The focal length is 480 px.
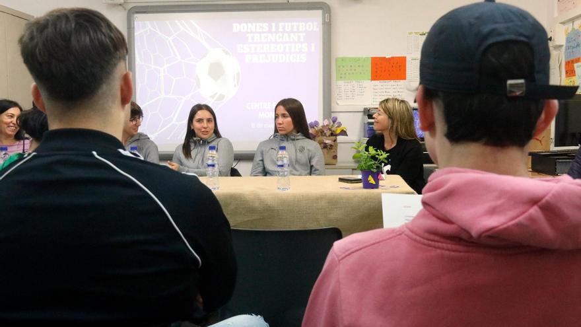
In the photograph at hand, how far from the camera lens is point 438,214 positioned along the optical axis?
560 millimetres

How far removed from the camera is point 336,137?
451cm

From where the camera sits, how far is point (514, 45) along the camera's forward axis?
1.82 feet

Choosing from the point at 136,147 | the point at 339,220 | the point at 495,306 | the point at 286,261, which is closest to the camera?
the point at 495,306

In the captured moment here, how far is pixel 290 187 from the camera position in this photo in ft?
7.96

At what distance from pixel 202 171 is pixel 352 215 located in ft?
5.18

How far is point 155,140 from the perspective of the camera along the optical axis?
5.02 m

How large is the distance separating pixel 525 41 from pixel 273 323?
4.47ft

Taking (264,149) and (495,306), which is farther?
(264,149)

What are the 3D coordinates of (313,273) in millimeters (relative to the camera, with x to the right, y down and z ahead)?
(79, 382, 1665)

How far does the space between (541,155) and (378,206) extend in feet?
5.64

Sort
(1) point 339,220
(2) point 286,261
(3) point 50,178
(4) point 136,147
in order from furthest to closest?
1. (4) point 136,147
2. (1) point 339,220
3. (2) point 286,261
4. (3) point 50,178

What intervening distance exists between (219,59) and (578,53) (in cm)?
334

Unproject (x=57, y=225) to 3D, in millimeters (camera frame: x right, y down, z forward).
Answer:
(-397, 105, 816)

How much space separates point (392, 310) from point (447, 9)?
4805 mm

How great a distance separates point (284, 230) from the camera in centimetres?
164

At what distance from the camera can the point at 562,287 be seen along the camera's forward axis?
555 mm

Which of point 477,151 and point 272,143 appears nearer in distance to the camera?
point 477,151

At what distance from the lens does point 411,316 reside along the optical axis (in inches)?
22.6

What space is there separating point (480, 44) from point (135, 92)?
16.0 ft

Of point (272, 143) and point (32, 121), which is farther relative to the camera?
point (272, 143)

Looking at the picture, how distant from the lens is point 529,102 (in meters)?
0.56

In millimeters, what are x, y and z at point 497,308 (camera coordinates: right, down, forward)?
(240, 168, 557)
